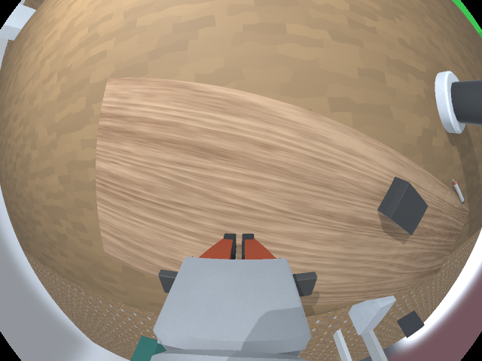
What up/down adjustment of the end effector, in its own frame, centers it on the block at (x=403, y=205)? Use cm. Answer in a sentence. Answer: In the wrist camera image, the vertical offset of the block at (x=403, y=205) from the gripper's pointing line is 3 cm up.
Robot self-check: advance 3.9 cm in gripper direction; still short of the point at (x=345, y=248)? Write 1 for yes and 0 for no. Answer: 0
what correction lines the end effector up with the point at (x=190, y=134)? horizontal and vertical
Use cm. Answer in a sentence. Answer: Lining the jaws up with the point at (x=190, y=134) requires a translation of 4 cm to the left and 9 cm up.
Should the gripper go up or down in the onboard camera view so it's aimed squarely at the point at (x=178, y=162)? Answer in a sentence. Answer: In the camera picture, the jaws need to travel toward the point at (x=178, y=162) by going up.
